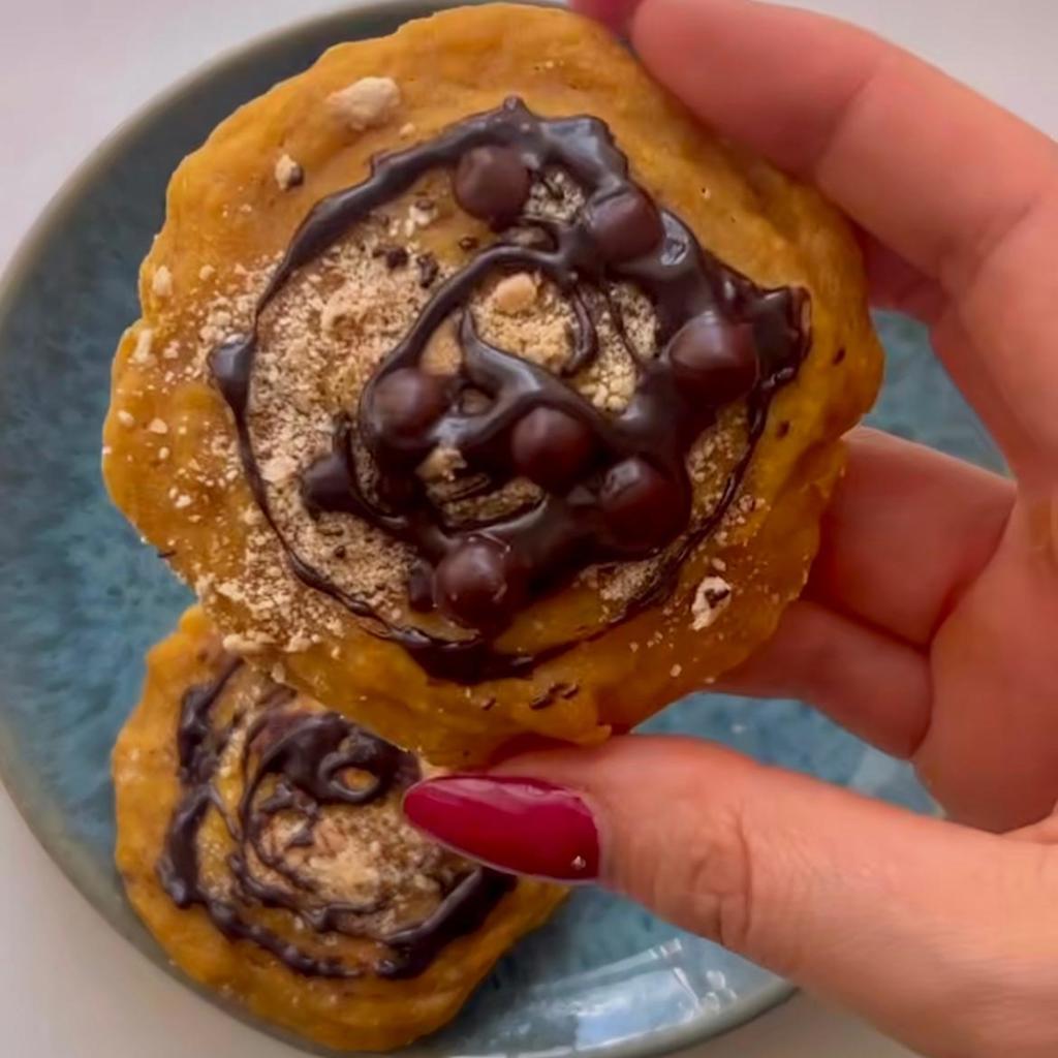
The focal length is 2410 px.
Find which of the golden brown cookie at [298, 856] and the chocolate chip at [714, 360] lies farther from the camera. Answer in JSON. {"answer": "golden brown cookie"}
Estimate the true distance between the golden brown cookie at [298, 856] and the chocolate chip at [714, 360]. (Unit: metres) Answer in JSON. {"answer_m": 0.121}
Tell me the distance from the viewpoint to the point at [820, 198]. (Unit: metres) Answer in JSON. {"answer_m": 0.304}
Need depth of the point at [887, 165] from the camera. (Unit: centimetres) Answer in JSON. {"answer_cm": 31.0}
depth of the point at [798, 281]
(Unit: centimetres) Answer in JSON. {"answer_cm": 28.8}
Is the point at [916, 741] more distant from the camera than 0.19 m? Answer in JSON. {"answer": true}
